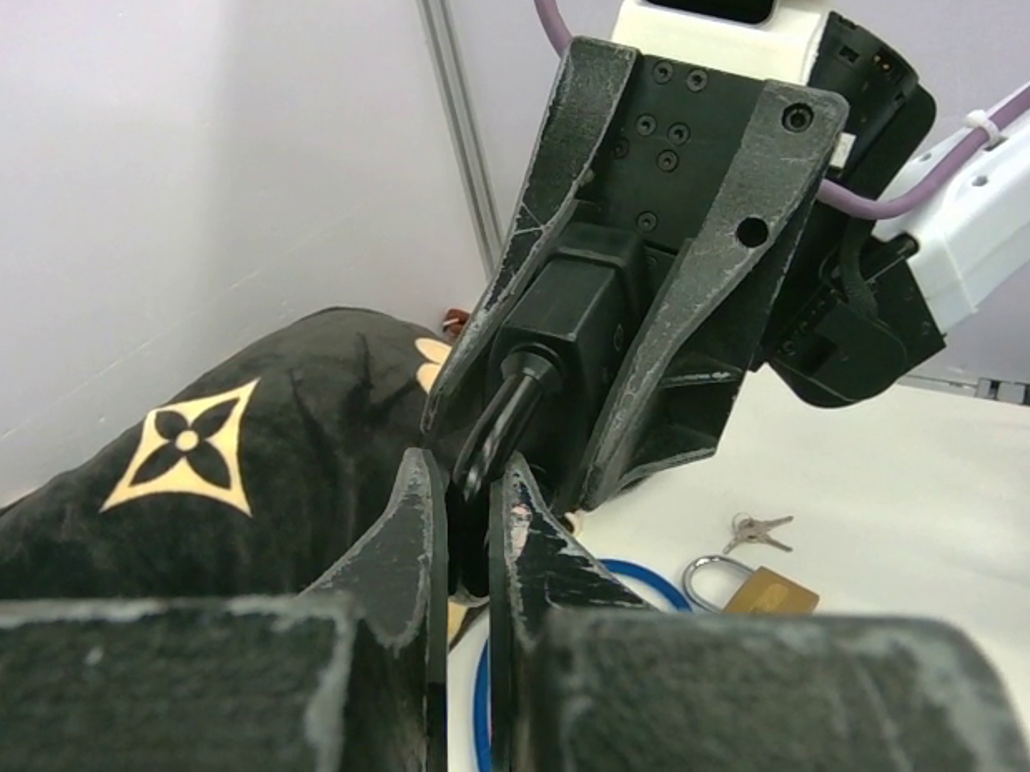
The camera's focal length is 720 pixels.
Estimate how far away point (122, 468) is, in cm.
55.9
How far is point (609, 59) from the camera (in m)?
0.20
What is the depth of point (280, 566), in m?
0.52
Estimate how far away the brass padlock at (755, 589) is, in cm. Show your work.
Actual size ≈ 10.6 cm
Edges: (683, 578), (817, 600)
Apparent size = √((817 − 683)² + (600 − 578)²) = 136 px
Distance from the camera = focal length × actual size / apparent size = 720 × 10.6 / 136 = 56.1 cm
